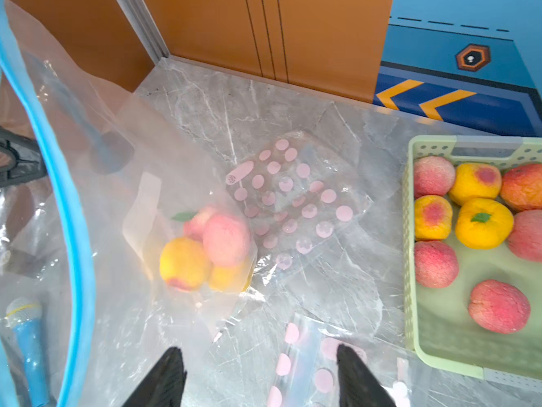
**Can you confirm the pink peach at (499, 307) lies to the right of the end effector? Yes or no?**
Yes.

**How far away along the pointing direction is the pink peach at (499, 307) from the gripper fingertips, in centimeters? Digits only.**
18.3

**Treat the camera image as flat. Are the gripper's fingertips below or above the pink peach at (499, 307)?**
Below.

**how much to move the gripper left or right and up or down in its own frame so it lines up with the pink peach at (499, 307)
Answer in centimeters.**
right: 28.7 and down: 16.1

